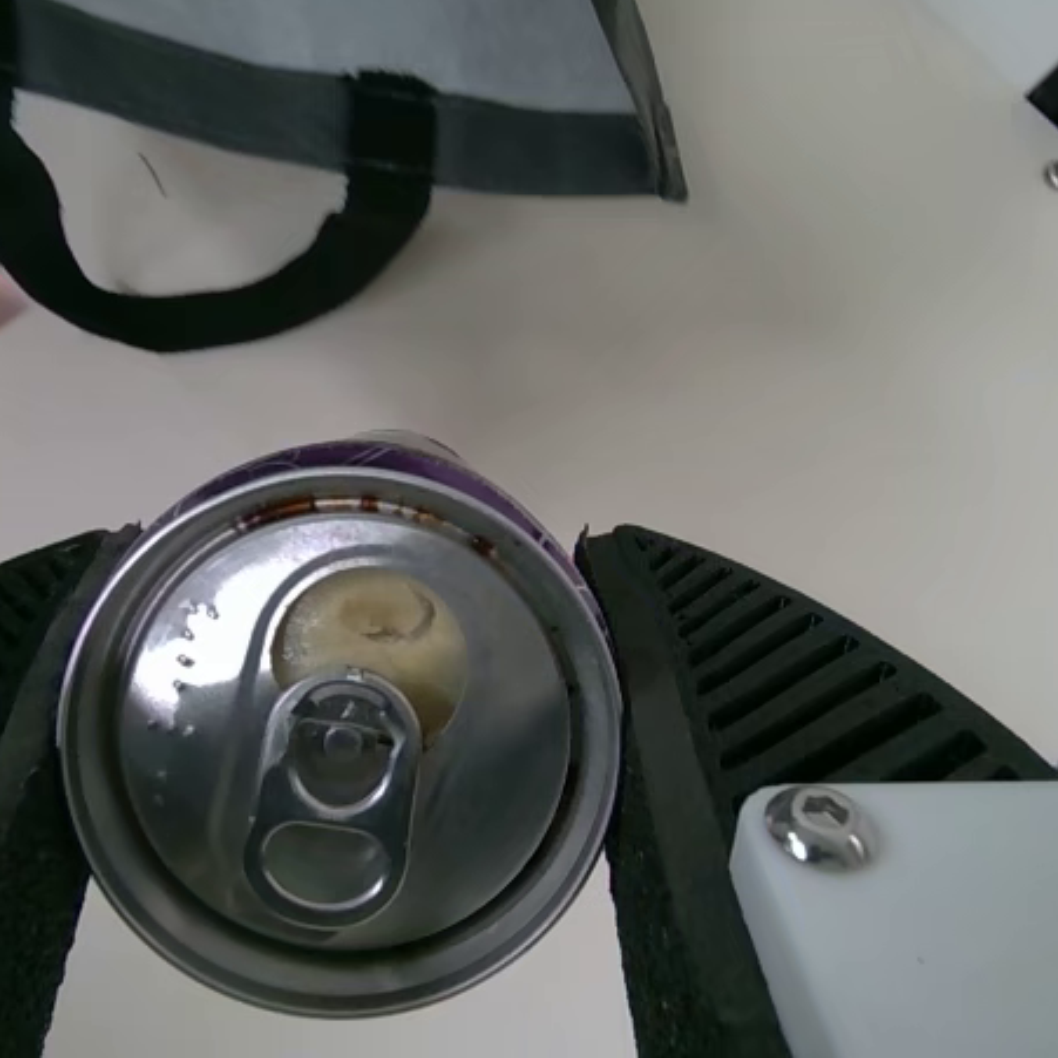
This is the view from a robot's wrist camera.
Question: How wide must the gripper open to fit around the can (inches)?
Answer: 2.1in

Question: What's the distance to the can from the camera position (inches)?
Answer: 3.5in

